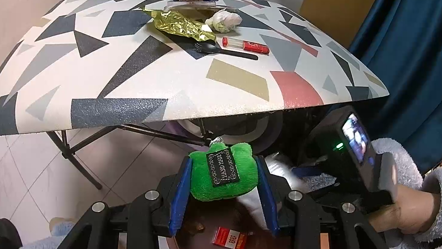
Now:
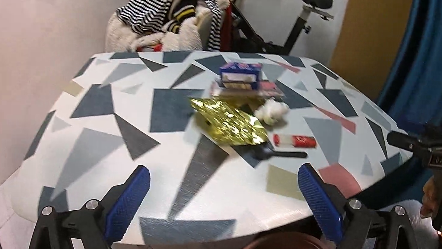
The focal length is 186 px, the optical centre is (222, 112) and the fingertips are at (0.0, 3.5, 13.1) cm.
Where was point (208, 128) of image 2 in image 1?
[156, 31]
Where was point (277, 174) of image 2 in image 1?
[220, 66]
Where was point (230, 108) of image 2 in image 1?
[180, 15]
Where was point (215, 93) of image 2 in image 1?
[169, 6]
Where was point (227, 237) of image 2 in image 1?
[157, 119]
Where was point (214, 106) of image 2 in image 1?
[165, 14]
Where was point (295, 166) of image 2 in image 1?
[242, 63]
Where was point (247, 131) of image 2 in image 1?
[193, 30]
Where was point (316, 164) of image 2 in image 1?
[267, 67]
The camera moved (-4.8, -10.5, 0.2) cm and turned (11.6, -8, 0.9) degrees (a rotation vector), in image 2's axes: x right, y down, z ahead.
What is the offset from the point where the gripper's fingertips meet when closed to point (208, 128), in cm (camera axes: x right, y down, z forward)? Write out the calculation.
In image 1: (156, 31)
Lens distortion: too large to triangulate
Estimated depth ≈ 32.5 cm
Right of the camera = (x - centre x) · depth / focal length = (208 - 222) · 32.5 / 186 = -2.4 cm
Down from the camera = (y - centre y) · depth / focal length = (128 - 112) · 32.5 / 186 = 2.8 cm
Offset = (right, down, depth) - fingertips = (-2.4, 2.8, 32.5) - (0.0, 3.5, 13.1) = (-2.4, -0.7, 19.4) cm
If I closed now, would that point be between the fingertips? no
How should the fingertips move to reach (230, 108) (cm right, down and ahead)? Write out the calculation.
In image 1: (180, 15)
Lens distortion: too large to triangulate
Estimated depth ≈ 33.4 cm
Right of the camera = (x - centre x) · depth / focal length = (230 - 222) · 33.4 / 186 = 1.4 cm
Down from the camera = (y - centre y) · depth / focal length = (108 - 112) · 33.4 / 186 = -0.7 cm
Offset = (right, down, depth) - fingertips = (1.4, -0.7, 33.4) - (0.0, 3.5, 13.1) = (1.4, -4.2, 20.3) cm
If I closed now, would that point be between the fingertips? no
